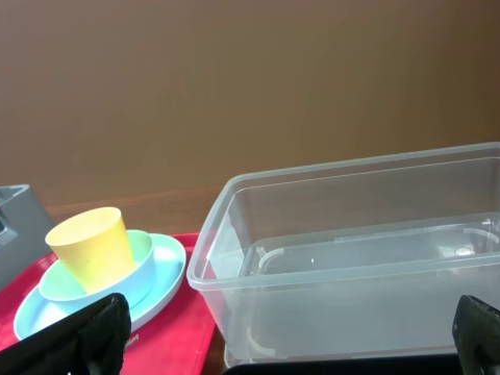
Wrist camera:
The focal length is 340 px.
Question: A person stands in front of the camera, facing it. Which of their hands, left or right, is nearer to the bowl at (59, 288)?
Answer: right

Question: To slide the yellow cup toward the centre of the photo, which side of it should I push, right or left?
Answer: left

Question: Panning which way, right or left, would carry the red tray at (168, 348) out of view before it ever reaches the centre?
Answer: right

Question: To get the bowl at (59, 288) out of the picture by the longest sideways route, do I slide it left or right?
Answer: right

